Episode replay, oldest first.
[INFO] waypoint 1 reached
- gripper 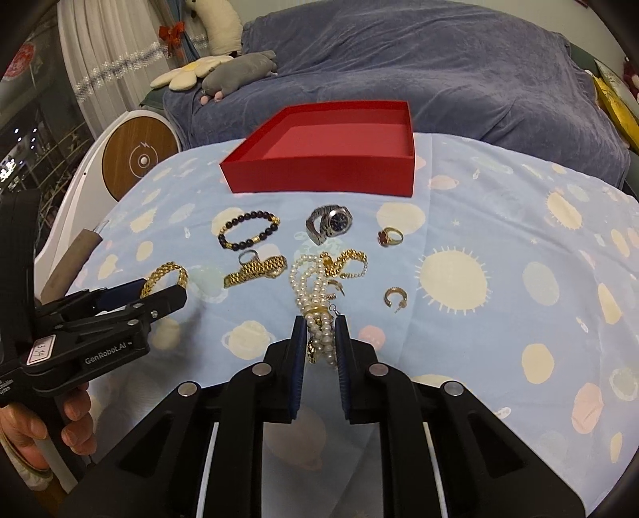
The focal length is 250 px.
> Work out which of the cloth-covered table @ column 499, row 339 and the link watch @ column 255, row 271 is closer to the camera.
The cloth-covered table.
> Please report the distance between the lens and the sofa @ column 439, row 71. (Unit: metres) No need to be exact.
About 0.71 m.
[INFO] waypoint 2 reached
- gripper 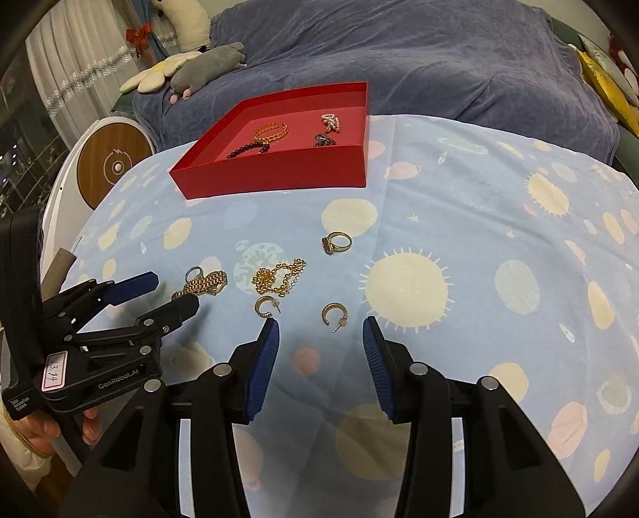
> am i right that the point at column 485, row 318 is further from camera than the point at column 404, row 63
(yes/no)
No.
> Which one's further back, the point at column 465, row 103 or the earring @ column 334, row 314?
The point at column 465, row 103.
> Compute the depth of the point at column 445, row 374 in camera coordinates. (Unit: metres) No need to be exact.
About 0.13 m.
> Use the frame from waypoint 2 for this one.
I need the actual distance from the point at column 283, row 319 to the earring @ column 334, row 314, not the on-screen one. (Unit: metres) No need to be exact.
About 0.04 m.
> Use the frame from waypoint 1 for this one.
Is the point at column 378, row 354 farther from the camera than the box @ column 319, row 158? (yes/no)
No.
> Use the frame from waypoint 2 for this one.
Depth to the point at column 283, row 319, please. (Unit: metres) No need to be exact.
About 0.17 m.
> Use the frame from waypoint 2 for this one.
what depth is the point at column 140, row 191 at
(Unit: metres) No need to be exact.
About 0.37 m.
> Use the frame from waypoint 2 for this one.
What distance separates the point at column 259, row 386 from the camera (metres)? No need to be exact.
About 0.08 m.
